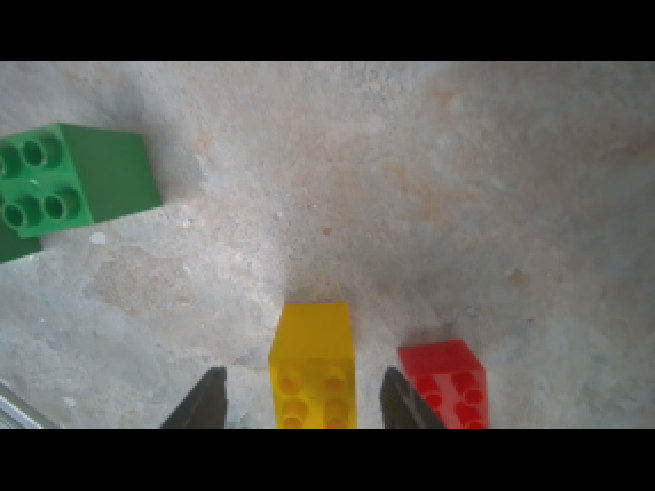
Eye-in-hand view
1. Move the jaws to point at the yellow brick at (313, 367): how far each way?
Right 0.1 inches, up 0.2 inches.
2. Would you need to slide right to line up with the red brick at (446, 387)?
Yes.
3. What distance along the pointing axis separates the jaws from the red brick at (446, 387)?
0.4 inches.
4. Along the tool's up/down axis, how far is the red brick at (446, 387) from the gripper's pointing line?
Down 0.8 inches.
